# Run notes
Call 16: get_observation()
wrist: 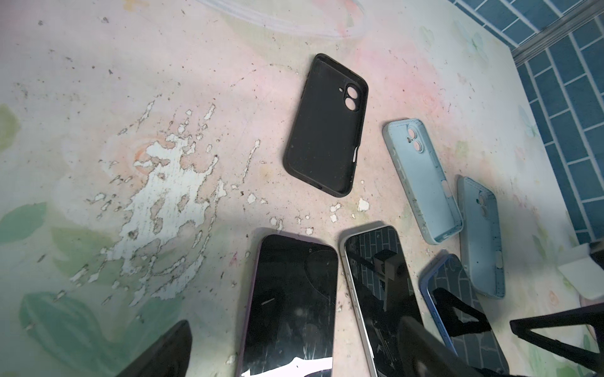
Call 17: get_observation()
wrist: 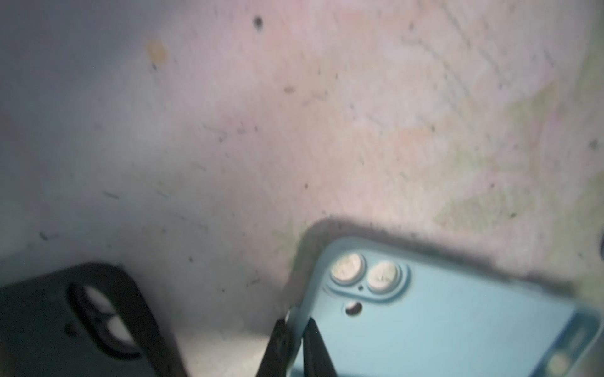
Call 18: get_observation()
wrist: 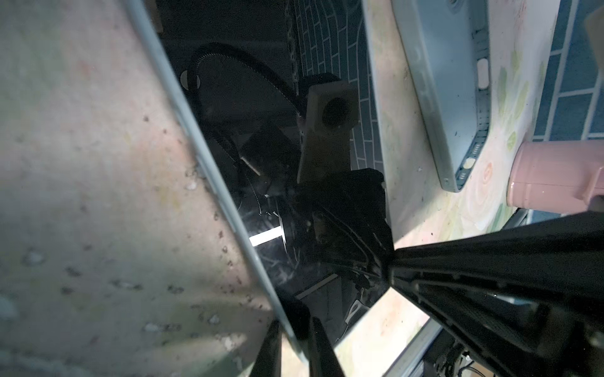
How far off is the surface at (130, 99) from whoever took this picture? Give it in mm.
54 millimeters
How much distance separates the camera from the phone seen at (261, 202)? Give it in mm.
77 millimeters
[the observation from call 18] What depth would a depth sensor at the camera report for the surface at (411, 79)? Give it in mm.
122 millimeters
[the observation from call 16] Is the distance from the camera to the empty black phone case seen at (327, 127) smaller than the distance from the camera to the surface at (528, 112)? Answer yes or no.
yes
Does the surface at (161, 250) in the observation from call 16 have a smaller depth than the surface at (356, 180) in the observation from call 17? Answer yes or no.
no
